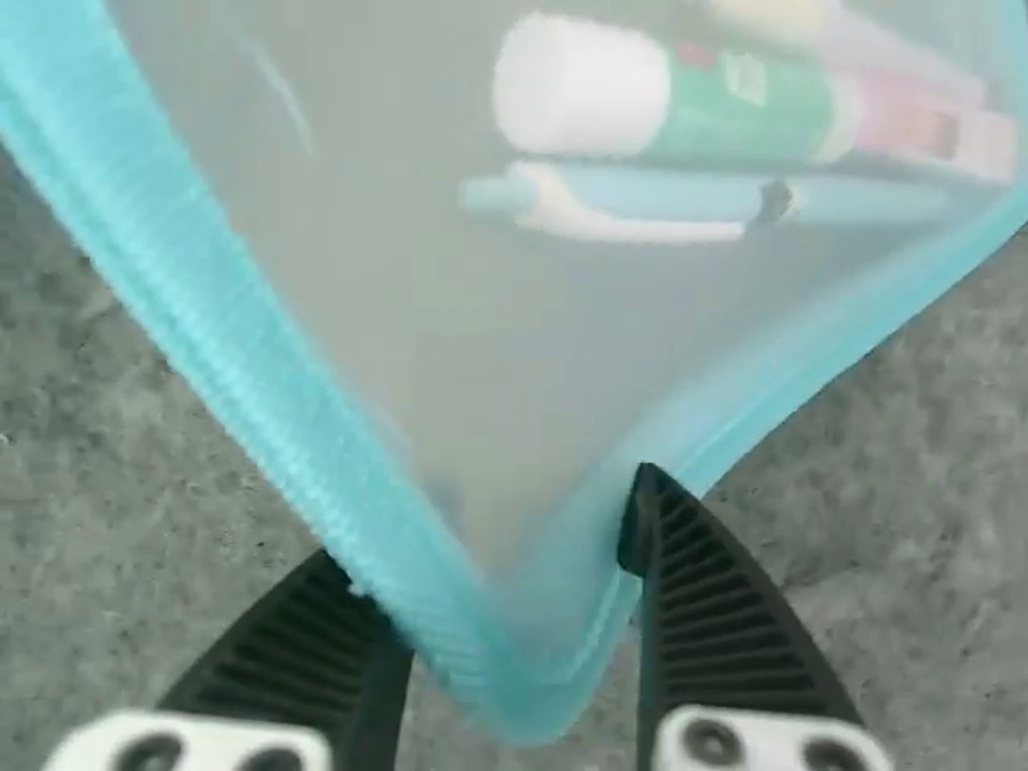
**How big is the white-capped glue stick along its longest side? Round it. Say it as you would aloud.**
Eight centimetres

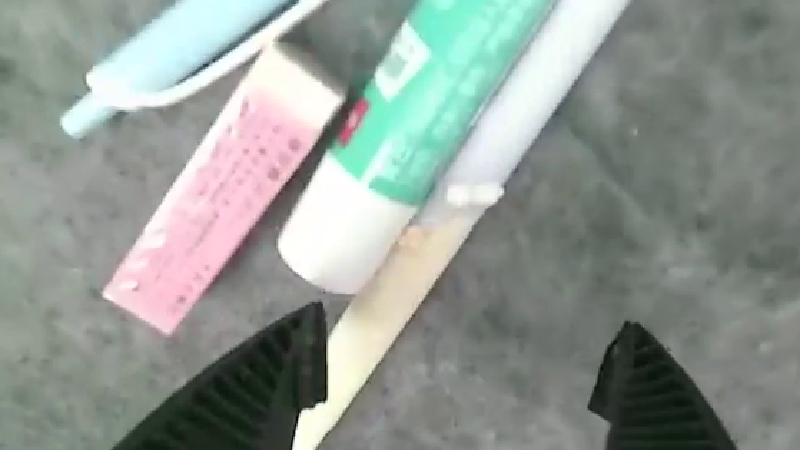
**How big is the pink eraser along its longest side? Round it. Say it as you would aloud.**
Six centimetres

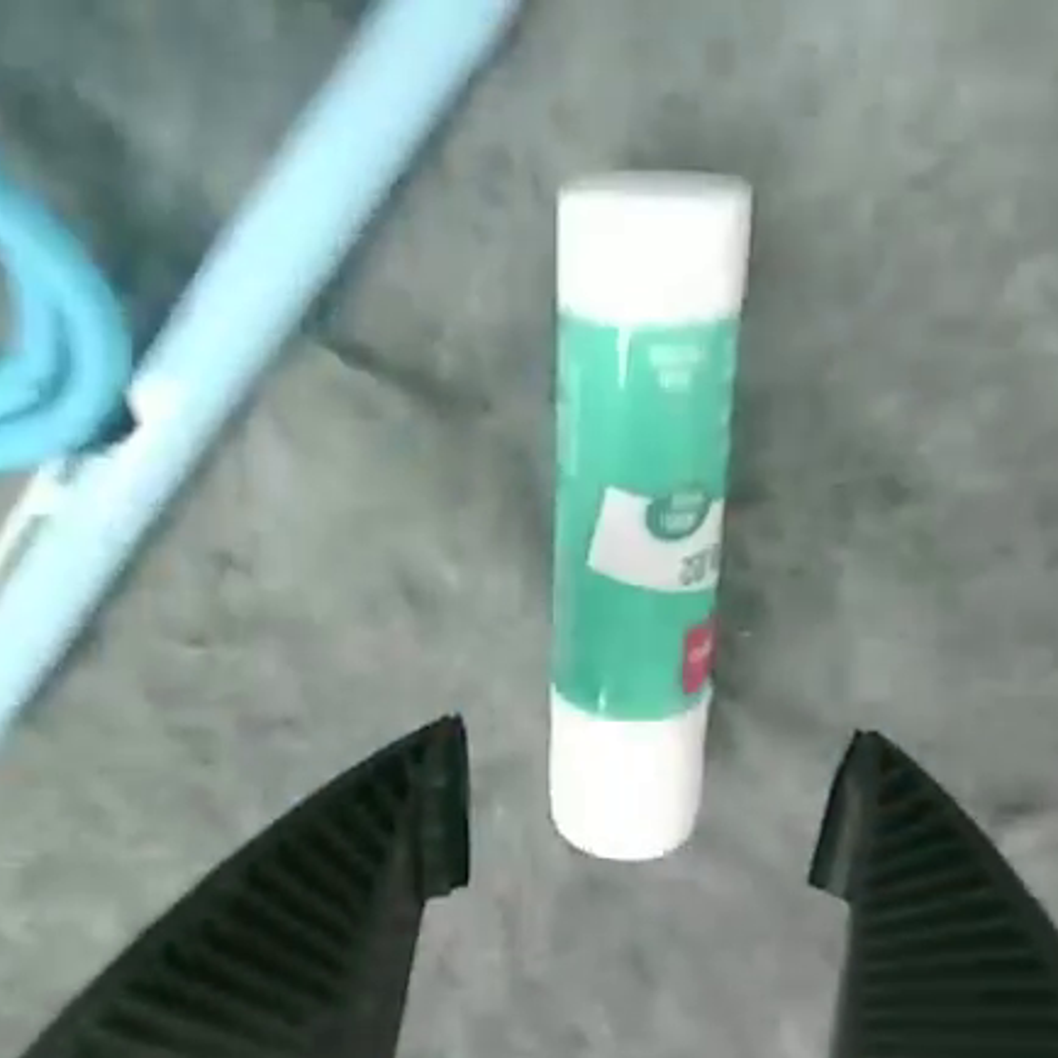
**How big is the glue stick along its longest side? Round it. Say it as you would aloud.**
Nine centimetres

